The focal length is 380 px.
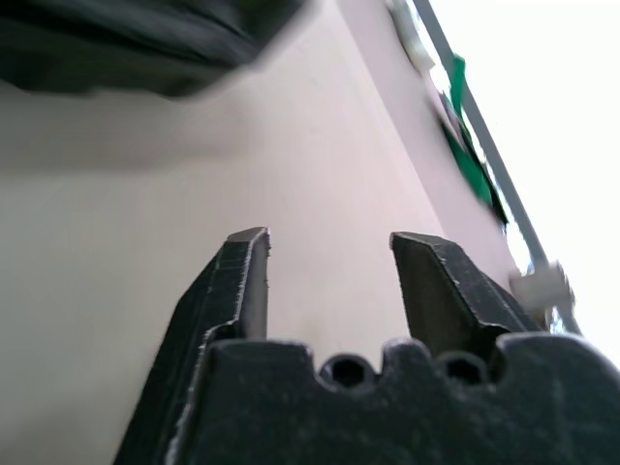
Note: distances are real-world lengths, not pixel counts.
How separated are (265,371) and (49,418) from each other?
54 mm

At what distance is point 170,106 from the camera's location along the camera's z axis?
0.135 m

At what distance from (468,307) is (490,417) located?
0.019 m

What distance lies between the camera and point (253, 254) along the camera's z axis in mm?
86

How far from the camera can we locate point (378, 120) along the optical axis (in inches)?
13.29

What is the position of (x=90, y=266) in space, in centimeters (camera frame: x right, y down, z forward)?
(-5.4, 0.9, 9.5)

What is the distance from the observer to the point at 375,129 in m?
0.322

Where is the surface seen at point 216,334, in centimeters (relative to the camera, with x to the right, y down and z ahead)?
(-1.5, 1.7, 6.3)

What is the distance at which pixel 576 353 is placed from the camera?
0.061m

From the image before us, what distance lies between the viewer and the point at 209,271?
0.251 ft

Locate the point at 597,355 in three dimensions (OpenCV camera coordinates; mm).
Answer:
(46, 20, 60)

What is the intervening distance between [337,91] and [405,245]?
0.696 ft

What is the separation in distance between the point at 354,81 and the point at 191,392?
0.308 m

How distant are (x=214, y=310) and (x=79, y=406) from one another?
1.79 inches

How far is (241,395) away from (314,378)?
0.011 metres

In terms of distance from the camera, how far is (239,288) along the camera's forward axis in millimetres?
70

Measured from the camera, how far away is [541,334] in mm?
64

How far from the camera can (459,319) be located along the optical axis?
67mm
